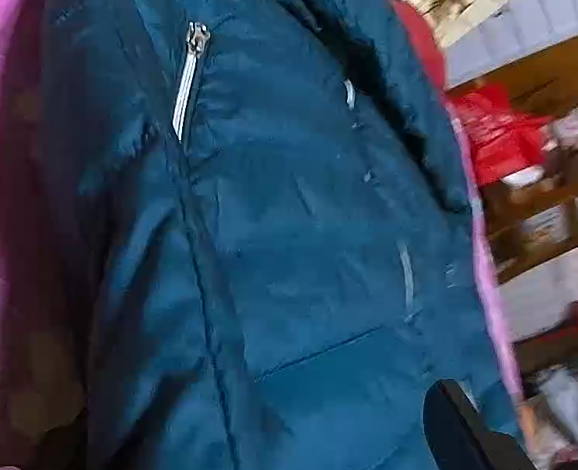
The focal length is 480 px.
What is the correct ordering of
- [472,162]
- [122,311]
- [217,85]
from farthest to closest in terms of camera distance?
[472,162] > [217,85] > [122,311]

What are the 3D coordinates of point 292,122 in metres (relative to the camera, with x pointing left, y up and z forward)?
(-0.002, 0.061, 0.256)

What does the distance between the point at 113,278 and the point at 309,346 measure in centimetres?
10.9

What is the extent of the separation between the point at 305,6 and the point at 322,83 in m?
0.081

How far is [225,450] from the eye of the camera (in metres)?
0.083

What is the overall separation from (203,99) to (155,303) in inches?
5.30

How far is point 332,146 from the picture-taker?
28.6cm

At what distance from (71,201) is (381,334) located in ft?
0.555

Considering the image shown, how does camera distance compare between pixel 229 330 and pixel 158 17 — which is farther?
pixel 158 17

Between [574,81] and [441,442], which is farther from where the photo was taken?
[574,81]

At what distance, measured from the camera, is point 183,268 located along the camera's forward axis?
0.102 m

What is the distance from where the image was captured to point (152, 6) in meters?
0.175

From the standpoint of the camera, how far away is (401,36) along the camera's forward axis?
45.7 centimetres

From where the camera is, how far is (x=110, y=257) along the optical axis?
102mm

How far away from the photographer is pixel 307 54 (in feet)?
1.069

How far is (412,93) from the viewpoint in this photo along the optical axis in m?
0.457

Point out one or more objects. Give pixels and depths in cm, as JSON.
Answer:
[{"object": "wooden shelf", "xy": [551, 219], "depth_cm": 154.7}, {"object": "dark teal puffer jacket", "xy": [255, 196], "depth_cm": 20.4}]

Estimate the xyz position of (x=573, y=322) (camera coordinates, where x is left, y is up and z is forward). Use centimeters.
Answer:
(-124.1, -35.9, 179.3)
